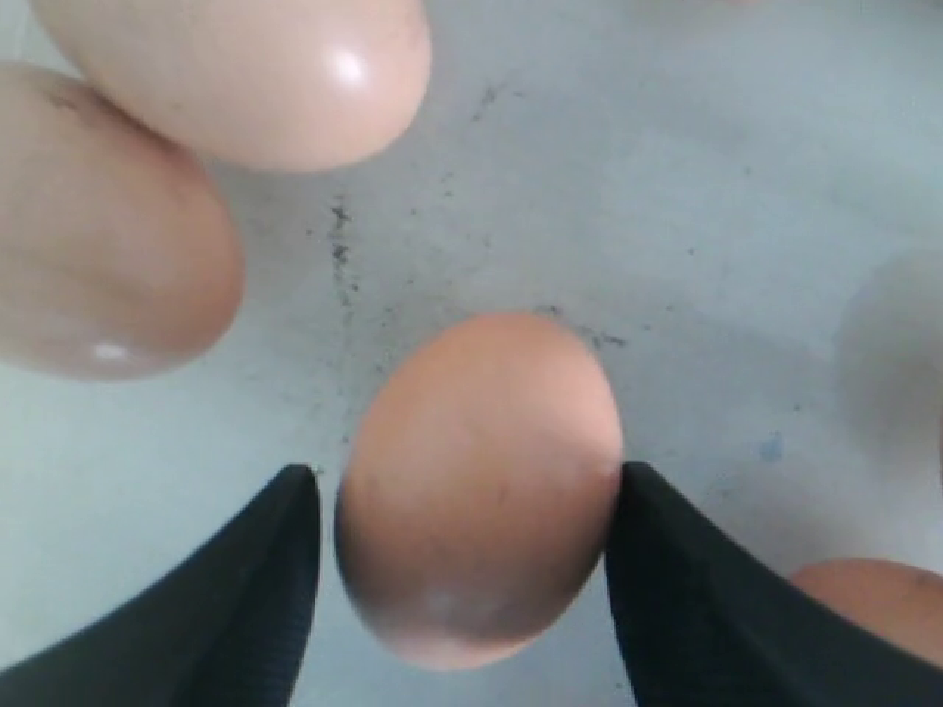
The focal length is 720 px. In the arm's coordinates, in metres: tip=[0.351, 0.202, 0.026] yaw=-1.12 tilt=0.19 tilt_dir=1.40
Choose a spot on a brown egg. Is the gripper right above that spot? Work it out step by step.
Brown egg: pixel (479, 489)
Going straight down, the gripper lands at: (466, 515)
Offset right in the picture ≈ 0.004 m
Offset up in the picture ≈ 0.013 m
Picture right, in the arm's axes = (cos(yaw), sin(yaw)) = (cos(-1.12), sin(-1.12)) = (0.436, -0.900)
Picture up, in the arm's axes = (-sin(yaw), cos(yaw)) = (0.900, 0.436)
Move = offset right × picture right + offset up × picture up = 0.004 × (0.436, -0.900) + 0.013 × (0.900, 0.436) = (0.013, 0.002) m
Target = tip + move = (0.351, 0.202) + (0.013, 0.002) = (0.364, 0.204) m
Distance to move = √(0.013² + 0.002²) = 0.013 m
Lined up (within 0.02 m)? 0.013 < 0.02, so yes
